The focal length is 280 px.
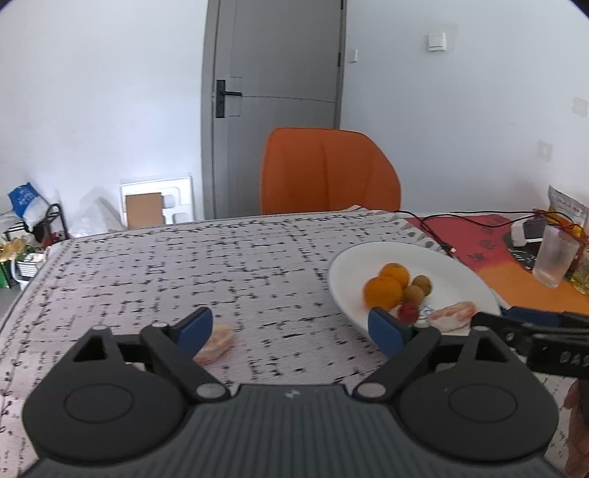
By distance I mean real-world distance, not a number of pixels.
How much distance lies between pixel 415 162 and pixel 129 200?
1.545 meters

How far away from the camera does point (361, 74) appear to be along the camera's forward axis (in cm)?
132.3

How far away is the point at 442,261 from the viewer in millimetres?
329

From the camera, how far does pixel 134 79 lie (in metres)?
1.143

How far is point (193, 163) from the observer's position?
1.495 metres

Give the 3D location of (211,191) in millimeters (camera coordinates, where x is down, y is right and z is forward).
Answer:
(-333, -490, 1595)

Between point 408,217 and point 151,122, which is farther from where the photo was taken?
point 151,122

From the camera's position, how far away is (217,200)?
5.356ft

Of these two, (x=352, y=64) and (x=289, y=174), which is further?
(x=352, y=64)

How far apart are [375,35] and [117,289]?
1.601 meters

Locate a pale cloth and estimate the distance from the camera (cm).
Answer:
[221,265], 34.8 cm

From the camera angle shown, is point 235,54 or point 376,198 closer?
point 376,198

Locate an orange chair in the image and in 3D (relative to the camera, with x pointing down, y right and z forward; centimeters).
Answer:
(328,169), at (-23.1, 10.8, 80.5)

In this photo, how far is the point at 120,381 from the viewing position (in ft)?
0.179

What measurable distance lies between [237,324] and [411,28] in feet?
4.472

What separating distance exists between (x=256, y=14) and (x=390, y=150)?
1128mm

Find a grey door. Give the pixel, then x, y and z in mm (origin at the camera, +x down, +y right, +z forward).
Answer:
[272,107], at (-826, -117, 1484)

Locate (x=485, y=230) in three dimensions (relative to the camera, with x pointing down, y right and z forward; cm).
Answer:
(-3.8, 47.6, 55.5)

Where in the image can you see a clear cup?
[554, 259]

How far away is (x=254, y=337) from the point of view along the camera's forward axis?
0.810ft

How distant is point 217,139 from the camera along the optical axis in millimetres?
1471
